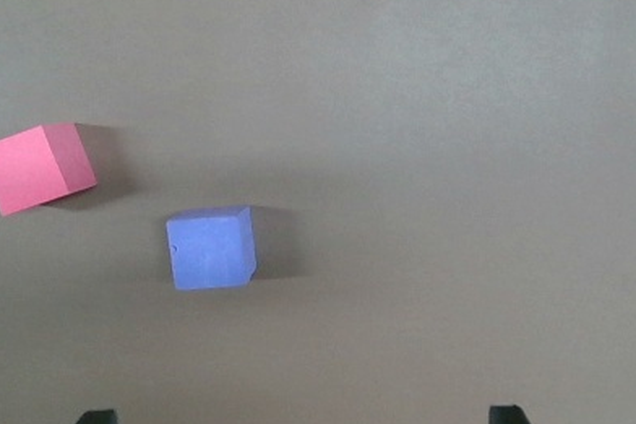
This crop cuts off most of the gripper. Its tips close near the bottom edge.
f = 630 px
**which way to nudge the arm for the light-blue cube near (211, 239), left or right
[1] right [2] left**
[2] left

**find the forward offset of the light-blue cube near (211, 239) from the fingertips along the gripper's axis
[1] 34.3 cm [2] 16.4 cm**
[1] 34.3 cm

